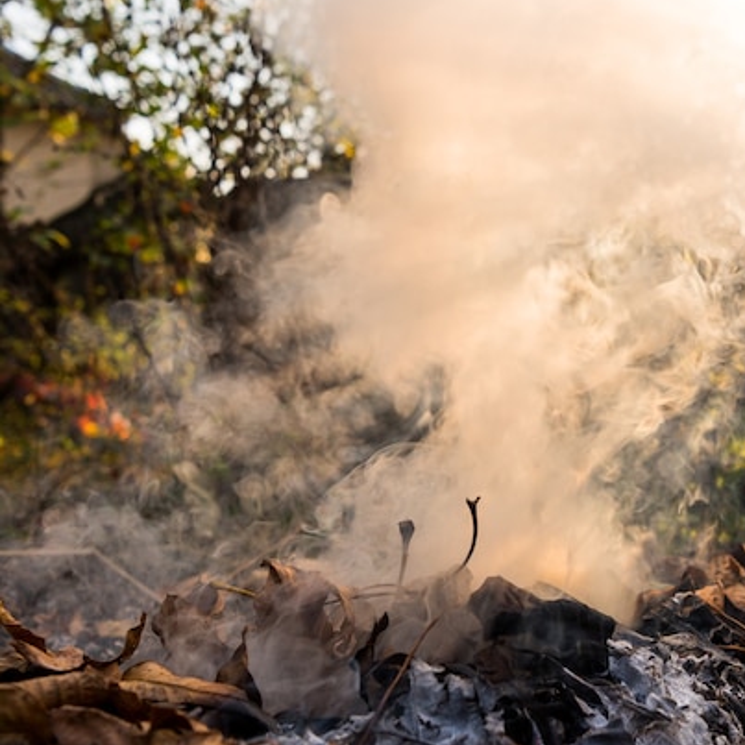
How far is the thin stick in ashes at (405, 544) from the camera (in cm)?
91.6
